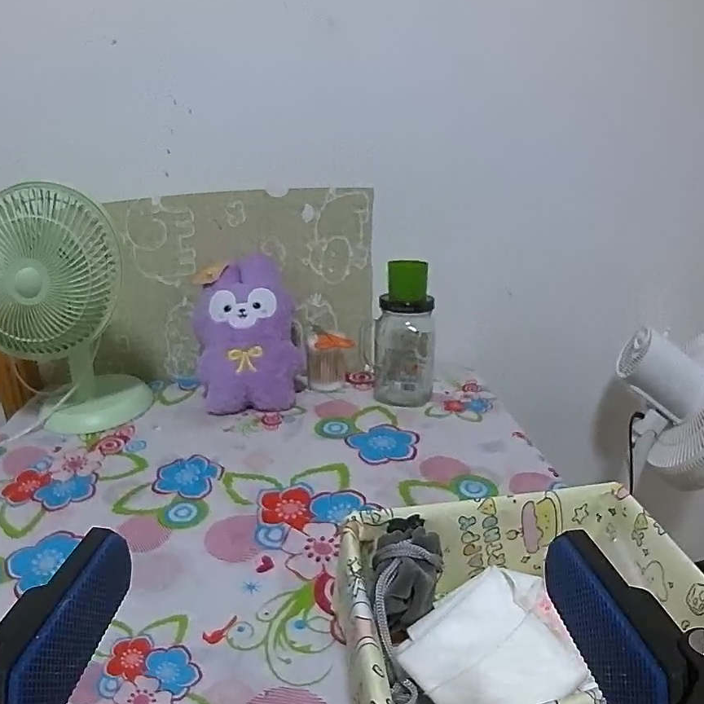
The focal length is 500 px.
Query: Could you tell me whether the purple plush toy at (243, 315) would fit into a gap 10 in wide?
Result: Yes
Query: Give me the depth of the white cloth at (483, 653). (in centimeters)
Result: Approx. 21.3 cm
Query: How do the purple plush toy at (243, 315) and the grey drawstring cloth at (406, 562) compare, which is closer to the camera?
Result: The grey drawstring cloth
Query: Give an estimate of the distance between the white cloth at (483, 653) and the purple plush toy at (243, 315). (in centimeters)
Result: Approx. 52.7 cm
